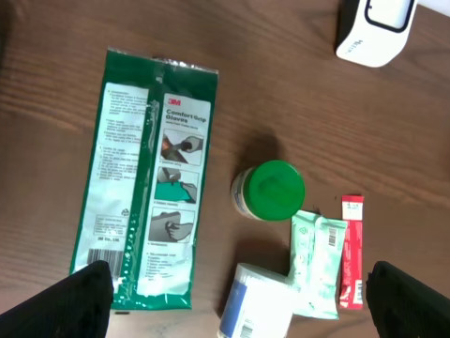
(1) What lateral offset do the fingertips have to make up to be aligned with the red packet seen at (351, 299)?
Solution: right 155 millimetres
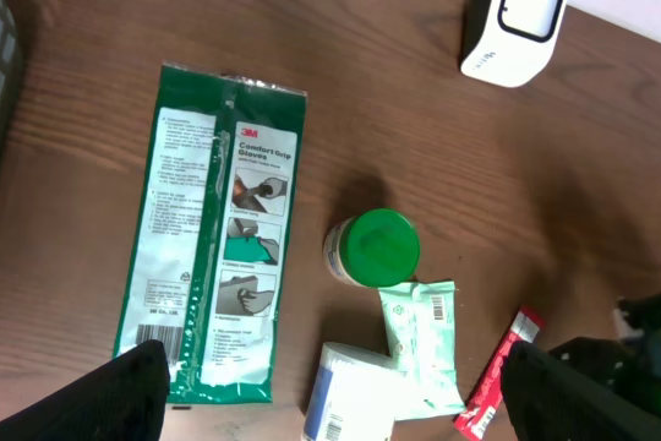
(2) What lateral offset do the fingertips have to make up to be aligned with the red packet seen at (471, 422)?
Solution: right 146 millimetres
